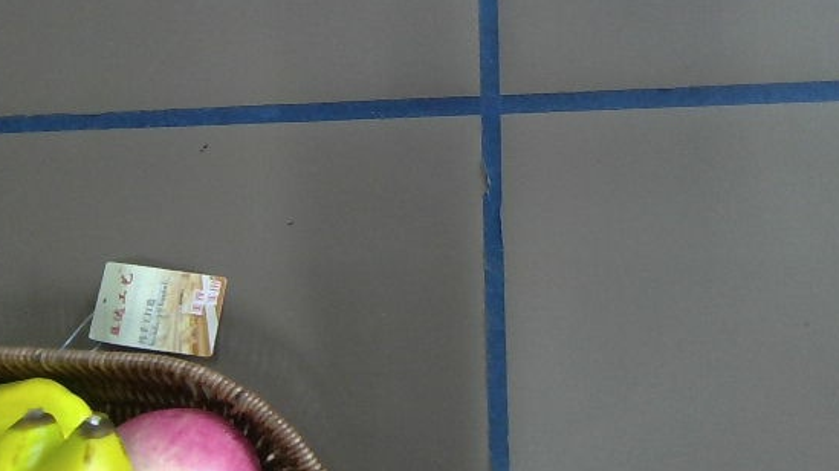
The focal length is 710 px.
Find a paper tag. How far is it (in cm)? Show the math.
Position in the image: (158, 309)
Endpoints: (94, 301), (220, 318)
Size in pixels = √((220 - 94)² + (318 - 301)²) = 127 px
Actual size ≈ 7.3 cm
Depth = focal length × actual size / size in pixels = 710 × 7.3 / 127 = 40.8 cm
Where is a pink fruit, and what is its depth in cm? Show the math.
Position in the image: (191, 467)
Endpoints: (132, 464), (260, 464)
Size in pixels = 260 - 132 = 128 px
Actual size ≈ 5.9 cm
Depth = focal length × actual size / size in pixels = 710 × 5.9 / 128 = 32.7 cm
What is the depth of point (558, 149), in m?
0.363
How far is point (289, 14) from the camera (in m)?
0.388
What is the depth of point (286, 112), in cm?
38.5
